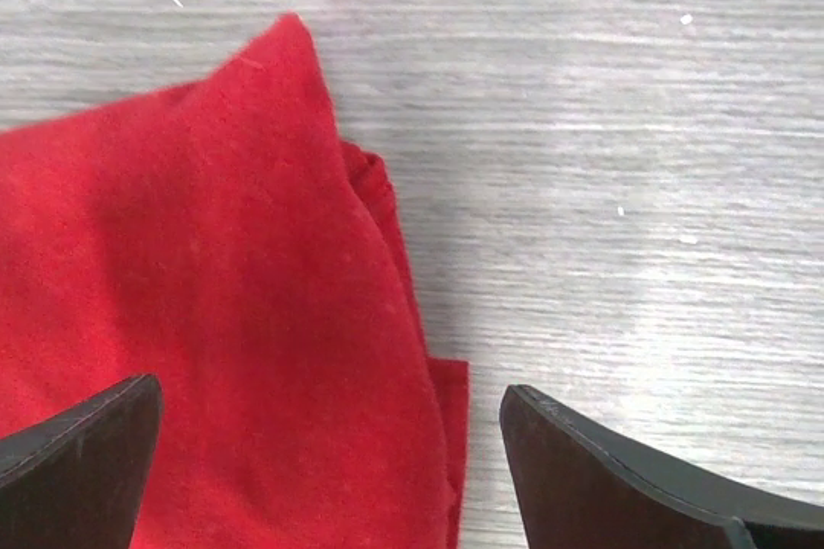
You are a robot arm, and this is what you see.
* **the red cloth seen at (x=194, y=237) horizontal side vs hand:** Left
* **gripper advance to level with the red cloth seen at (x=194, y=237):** 0.04 metres
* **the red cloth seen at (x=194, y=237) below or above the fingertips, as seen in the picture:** Above
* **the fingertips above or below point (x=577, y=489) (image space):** Above
